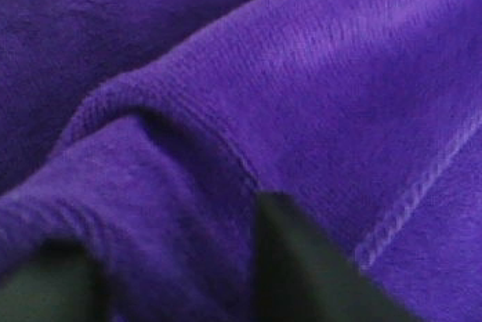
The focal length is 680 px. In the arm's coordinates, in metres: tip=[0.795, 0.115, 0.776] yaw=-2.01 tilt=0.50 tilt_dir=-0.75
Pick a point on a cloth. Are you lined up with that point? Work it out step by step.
Cloth: at (322, 40)
Spot straight below the gripper: (180, 244)
Gap right in the picture ~ 0.031 m
Gap up in the picture ~ 0.039 m
Picture right, in the arm's axes = (cos(yaw), sin(yaw)) = (cos(-2.01), sin(-2.01)) = (-0.425, -0.905)
Picture up, in the arm's axes = (-sin(yaw), cos(yaw)) = (0.905, -0.425)
Move = gap right * picture right + gap up * picture up = 0.031 * (-0.425, -0.905) + 0.039 * (0.905, -0.425) = (0.022, -0.045) m
New position = tip + move = (0.795, 0.115) + (0.022, -0.045) = (0.817, 0.070) m
Length of the move = sqrt(0.022**2 + (-0.045)**2) = 0.050 m
Lined up (within 0.02 m)? 0.050 >= 0.02, so no
